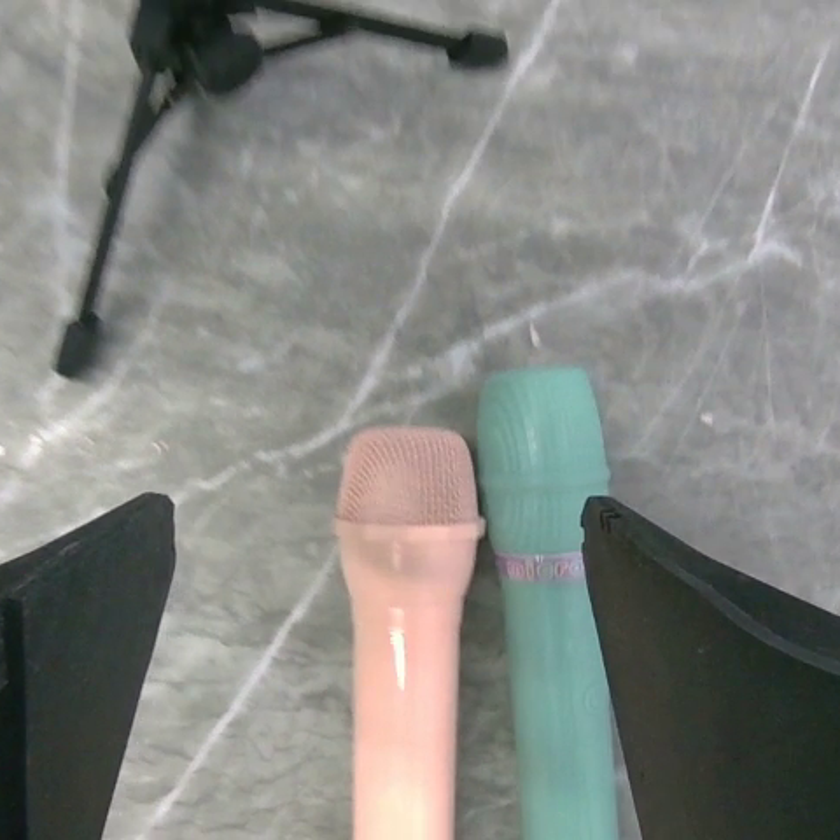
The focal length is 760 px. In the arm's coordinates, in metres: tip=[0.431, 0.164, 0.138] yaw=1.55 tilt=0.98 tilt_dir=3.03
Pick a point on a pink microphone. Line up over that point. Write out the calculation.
Pink microphone: at (408, 524)
Going straight down, the gripper lands at: (349, 505)
Offset right in the image ≈ 0.018 m
Offset up in the image ≈ -0.006 m
Image right, in the arm's axes = (cos(yaw), sin(yaw)) = (cos(1.55), sin(1.55)) = (0.021, 1.000)
Image up, in the arm's axes = (-sin(yaw), cos(yaw)) = (-1.000, 0.021)
Move = offset right × image right + offset up × image up = 0.018 × (0.021, 1.000) + (-0.006) × (-1.000, 0.021) = (0.006, 0.018) m
Target = tip + move = (0.431, 0.164) + (0.006, 0.018) = (0.437, 0.182) m
Distance to move = √(0.006² + 0.018²) = 0.019 m
Lined up to begin with (within 0.02 m)? 0.019 < 0.02, so yes
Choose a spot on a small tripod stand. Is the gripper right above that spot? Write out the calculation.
Small tripod stand: at (196, 53)
Going straight down, the gripper lands at: (349, 505)
Offset right in the image ≈ -0.047 m
Offset up in the image ≈ 0.131 m
Image right, in the arm's axes = (cos(yaw), sin(yaw)) = (cos(1.55), sin(1.55)) = (0.021, 1.000)
Image up, in the arm's axes = (-sin(yaw), cos(yaw)) = (-1.000, 0.021)
Move = offset right × image right + offset up × image up = -0.047 × (0.021, 1.000) + 0.131 × (-1.000, 0.021) = (-0.132, -0.044) m
Target = tip + move = (0.431, 0.164) + (-0.132, -0.044) = (0.299, 0.120) m
Distance to move = √((-0.132)² + (-0.044)²) = 0.139 m
Lined up (within 0.02 m)? 0.139 ≥ 0.02, so no
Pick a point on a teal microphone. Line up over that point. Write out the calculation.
Teal microphone: at (541, 450)
Going straight down, the gripper lands at: (349, 505)
Offset right in the image ≈ 0.062 m
Offset up in the image ≈ 0.017 m
Image right, in the arm's axes = (cos(yaw), sin(yaw)) = (cos(1.55), sin(1.55)) = (0.021, 1.000)
Image up, in the arm's axes = (-sin(yaw), cos(yaw)) = (-1.000, 0.021)
Move = offset right × image right + offset up × image up = 0.062 × (0.021, 1.000) + 0.017 × (-1.000, 0.021) = (-0.016, 0.062) m
Target = tip + move = (0.431, 0.164) + (-0.016, 0.062) = (0.415, 0.226) m
Distance to move = √((-0.016)² + 0.062²) = 0.064 m
Lined up to begin with (within 0.02 m)? 0.064 ≥ 0.02, so no
